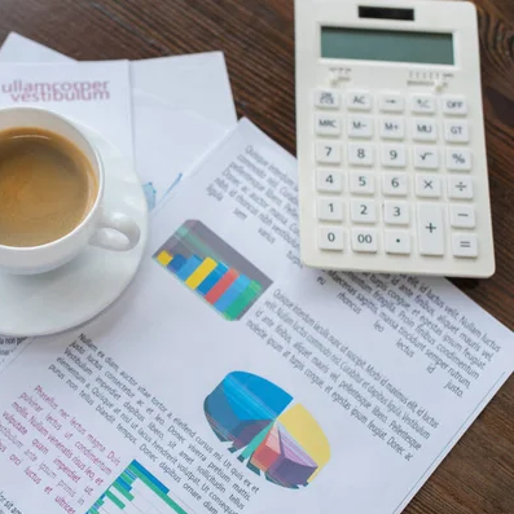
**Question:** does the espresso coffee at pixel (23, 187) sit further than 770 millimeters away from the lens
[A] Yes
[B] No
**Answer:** [B]

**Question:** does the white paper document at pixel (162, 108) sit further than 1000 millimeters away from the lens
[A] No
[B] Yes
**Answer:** [A]

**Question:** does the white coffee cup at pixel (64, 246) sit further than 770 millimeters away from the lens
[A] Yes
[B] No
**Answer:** [B]

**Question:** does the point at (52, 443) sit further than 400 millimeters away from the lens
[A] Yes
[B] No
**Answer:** [A]

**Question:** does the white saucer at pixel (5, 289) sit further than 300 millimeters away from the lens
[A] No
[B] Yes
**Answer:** [B]

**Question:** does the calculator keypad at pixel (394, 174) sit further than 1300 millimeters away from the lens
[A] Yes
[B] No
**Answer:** [B]

